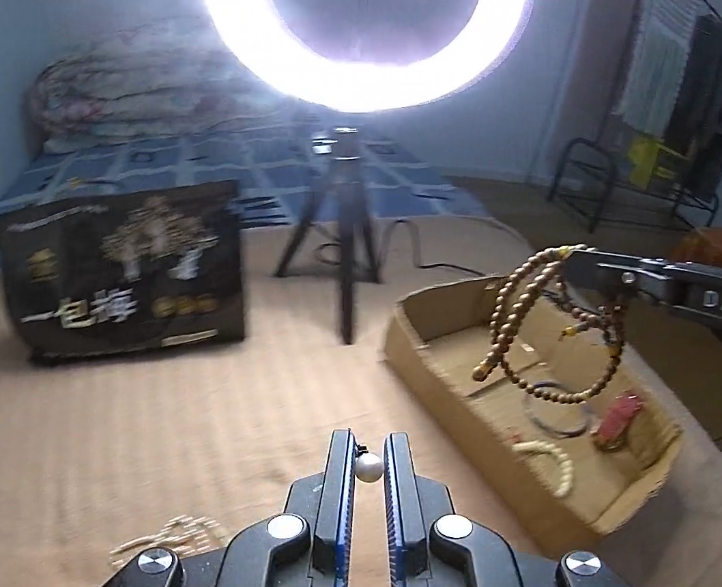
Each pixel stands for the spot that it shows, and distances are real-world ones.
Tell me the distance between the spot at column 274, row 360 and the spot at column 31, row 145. Best guess: 99.3 cm.
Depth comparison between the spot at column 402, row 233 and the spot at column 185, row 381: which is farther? That's the spot at column 402, row 233.
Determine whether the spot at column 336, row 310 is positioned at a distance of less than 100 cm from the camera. yep
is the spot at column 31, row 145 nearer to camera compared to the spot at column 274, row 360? nope
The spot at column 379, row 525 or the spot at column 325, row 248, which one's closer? I'd say the spot at column 379, row 525.
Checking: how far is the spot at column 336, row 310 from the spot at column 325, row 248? Somewhere around 12.3 cm.
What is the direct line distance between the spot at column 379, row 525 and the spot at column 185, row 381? About 20.6 cm apart.
